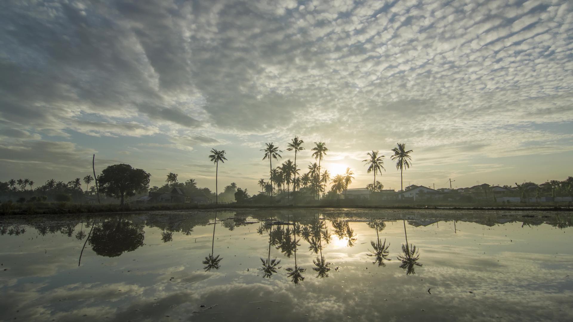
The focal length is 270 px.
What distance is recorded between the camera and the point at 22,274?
30.8ft

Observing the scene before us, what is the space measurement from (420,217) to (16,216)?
5124cm

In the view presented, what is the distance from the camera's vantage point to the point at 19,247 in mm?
14016

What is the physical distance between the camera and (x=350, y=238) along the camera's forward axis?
675 inches

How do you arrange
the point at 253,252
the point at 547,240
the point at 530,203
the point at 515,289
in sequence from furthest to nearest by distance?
the point at 530,203 > the point at 547,240 > the point at 253,252 > the point at 515,289

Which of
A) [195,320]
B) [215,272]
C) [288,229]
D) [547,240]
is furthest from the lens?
[288,229]

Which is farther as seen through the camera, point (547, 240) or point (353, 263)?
point (547, 240)

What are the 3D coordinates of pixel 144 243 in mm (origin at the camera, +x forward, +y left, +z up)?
(15570, 8287, -4791)

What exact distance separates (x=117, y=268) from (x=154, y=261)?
4.74 ft

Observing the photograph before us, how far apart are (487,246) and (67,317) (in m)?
17.5

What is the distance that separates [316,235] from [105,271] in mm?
12577

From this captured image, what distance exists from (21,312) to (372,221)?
27.1m

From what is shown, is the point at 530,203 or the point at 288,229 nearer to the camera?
the point at 288,229

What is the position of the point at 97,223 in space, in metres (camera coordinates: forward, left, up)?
(26.48, 18.77, -6.20)

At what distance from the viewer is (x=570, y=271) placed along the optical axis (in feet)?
30.4

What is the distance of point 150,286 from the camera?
805cm

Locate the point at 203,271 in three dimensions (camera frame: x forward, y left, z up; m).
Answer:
(9.83, 3.06, -4.06)

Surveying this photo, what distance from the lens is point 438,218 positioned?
3059 centimetres

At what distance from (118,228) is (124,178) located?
53.3 metres

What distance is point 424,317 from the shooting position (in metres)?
5.82

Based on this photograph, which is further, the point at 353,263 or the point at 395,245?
the point at 395,245

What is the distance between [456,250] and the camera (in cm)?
1295

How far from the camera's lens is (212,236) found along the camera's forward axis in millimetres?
18500
